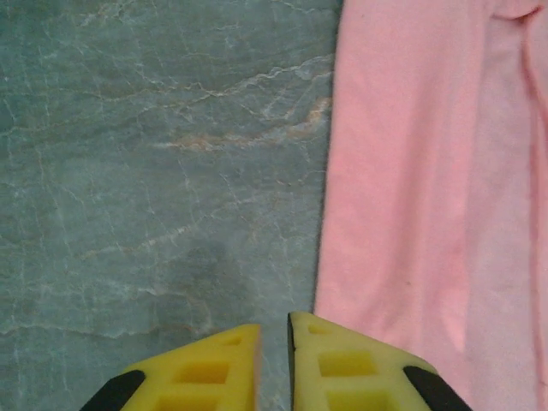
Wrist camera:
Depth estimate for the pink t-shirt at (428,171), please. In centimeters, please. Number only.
21.7
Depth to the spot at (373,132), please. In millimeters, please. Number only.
214
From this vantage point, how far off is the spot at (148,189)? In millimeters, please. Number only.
182
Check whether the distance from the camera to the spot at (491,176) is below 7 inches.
No
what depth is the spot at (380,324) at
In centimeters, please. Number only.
19.5
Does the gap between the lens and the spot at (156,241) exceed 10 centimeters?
Yes
